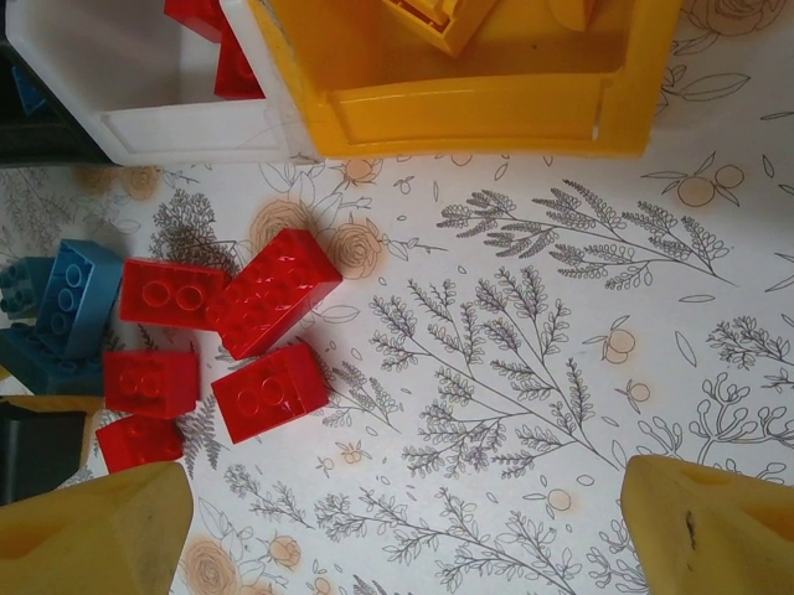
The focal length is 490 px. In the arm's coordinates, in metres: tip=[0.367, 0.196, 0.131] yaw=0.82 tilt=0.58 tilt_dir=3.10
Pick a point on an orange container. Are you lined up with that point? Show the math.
Orange container: at (472, 105)
Going straight down, the gripper lands at: (514, 380)
Error right in the image ≈ -0.005 m
Error up in the image ≈ 0.099 m
Image right, in the arm's axes = (cos(yaw), sin(yaw)) = (cos(0.82), sin(0.82)) = (0.682, 0.731)
Image up, in the arm's axes = (-sin(yaw), cos(yaw)) = (-0.731, 0.682)
Move = error right * image right + error up * image up = -0.005 * (0.682, 0.731) + 0.099 * (-0.731, 0.682) = (-0.076, 0.064) m
New position = tip + move = (0.367, 0.196) + (-0.076, 0.064) = (0.291, 0.260) m
Length of the move = sqrt((-0.076)^2 + 0.064^2) = 0.099 m
Lined up (within 0.02 m)? 0.099 >= 0.02, so no
